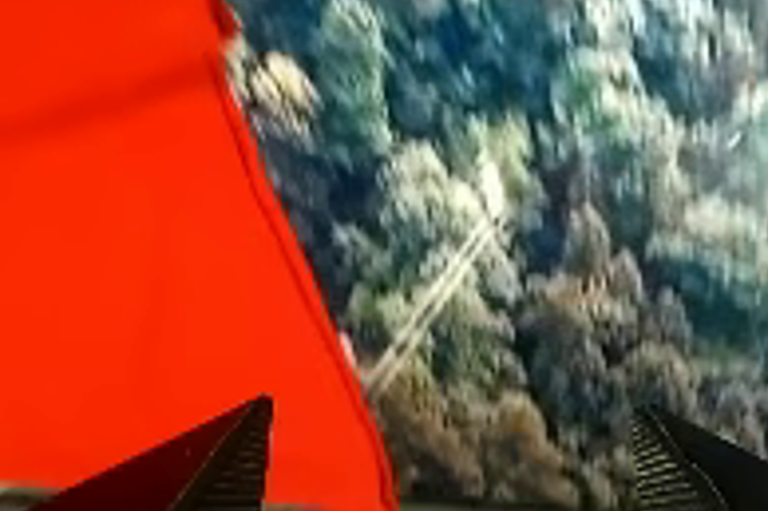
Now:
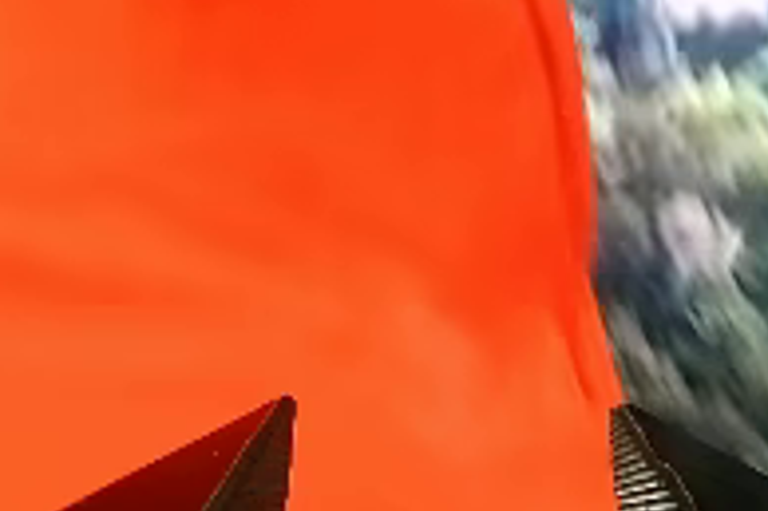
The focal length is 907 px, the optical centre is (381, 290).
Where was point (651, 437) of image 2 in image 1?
on the gripper
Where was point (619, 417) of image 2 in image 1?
on the gripper
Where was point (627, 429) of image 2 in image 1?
on the gripper
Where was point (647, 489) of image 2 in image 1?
on the gripper
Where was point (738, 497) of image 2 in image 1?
on the gripper
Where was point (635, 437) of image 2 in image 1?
on the gripper
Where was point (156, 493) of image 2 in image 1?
on the gripper
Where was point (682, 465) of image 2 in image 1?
on the gripper
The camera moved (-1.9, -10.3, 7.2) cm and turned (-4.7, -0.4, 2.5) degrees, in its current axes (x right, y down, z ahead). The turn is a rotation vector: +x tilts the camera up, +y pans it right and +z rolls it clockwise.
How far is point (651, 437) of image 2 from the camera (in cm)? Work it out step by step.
In image 1: it moves with the camera, so can't triangulate
Depth by eye ≈ 14.5 cm
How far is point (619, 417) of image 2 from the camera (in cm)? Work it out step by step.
In image 1: it moves with the camera, so can't triangulate
Depth by eye ≈ 16.2 cm
